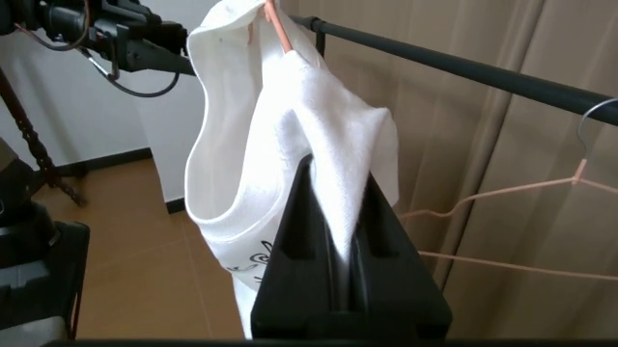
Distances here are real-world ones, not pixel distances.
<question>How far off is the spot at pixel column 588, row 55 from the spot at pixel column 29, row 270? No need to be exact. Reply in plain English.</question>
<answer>Just about 1.06 m.</answer>
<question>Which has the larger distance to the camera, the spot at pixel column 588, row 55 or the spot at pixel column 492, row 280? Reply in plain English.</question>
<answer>the spot at pixel column 492, row 280</answer>
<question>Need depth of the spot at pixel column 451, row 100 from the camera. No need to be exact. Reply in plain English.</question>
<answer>Roughly 0.86 m.</answer>
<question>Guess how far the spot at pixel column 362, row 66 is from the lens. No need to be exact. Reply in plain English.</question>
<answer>Estimated at 1.15 m.</answer>
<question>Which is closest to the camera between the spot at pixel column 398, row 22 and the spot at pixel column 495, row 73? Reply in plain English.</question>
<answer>The spot at pixel column 495, row 73 is nearer the lens.</answer>
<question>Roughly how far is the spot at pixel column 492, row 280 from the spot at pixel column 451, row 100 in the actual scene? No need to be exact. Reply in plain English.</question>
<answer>Roughly 0.54 m in a straight line.</answer>
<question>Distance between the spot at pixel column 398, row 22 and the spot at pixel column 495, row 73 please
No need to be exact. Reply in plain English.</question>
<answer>About 0.67 m, straight-line.</answer>
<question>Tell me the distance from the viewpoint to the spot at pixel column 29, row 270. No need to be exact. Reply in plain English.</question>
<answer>Close to 0.49 m.</answer>
